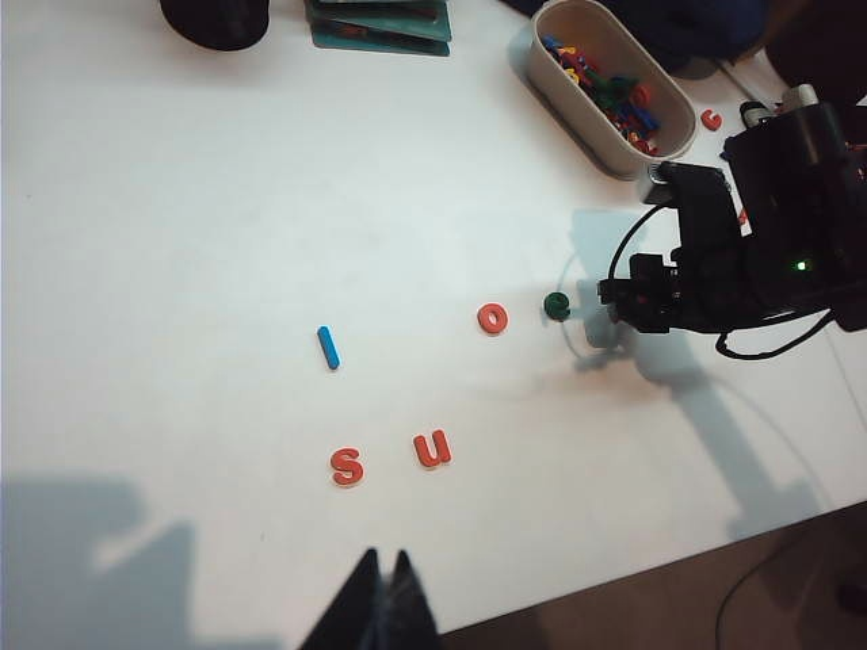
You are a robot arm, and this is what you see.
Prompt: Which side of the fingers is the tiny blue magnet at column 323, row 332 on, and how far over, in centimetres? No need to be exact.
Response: Probably 8 cm left.

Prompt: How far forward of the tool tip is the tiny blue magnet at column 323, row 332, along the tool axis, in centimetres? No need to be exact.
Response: About 32 cm, forward only.

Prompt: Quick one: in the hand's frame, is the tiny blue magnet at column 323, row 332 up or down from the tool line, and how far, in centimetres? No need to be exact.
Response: It's 14 cm down in the gripper's frame.

